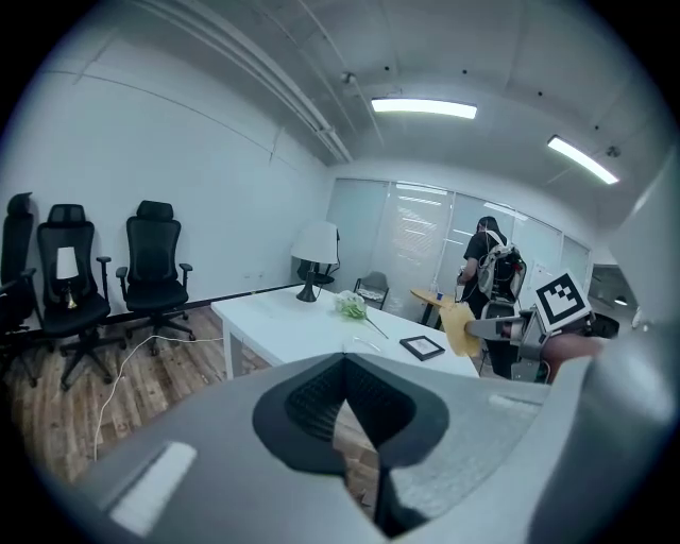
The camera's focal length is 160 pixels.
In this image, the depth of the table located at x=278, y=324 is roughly 464 millimetres.
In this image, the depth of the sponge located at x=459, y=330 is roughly 239 millimetres.
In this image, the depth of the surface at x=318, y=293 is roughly 835 millimetres.
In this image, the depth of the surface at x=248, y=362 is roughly 1000 millimetres.
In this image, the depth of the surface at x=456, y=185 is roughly 2019 millimetres.
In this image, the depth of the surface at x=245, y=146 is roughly 1462 millimetres.
